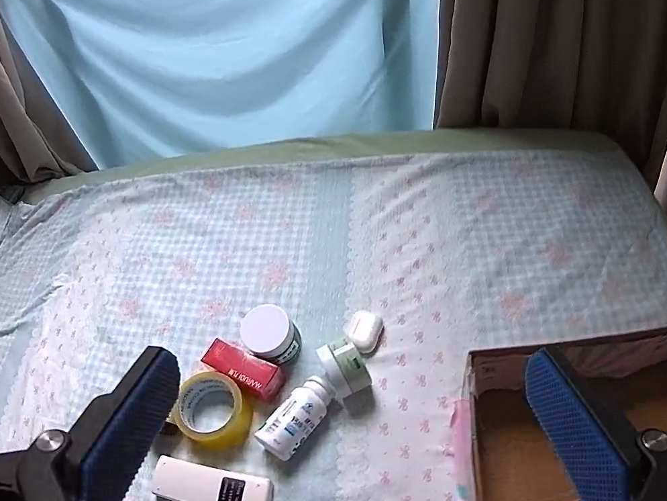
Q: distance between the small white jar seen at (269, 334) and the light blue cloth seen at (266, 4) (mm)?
768
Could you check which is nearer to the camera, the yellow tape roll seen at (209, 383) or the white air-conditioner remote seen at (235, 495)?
white air-conditioner remote
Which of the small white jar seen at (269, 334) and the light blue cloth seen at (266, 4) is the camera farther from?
light blue cloth
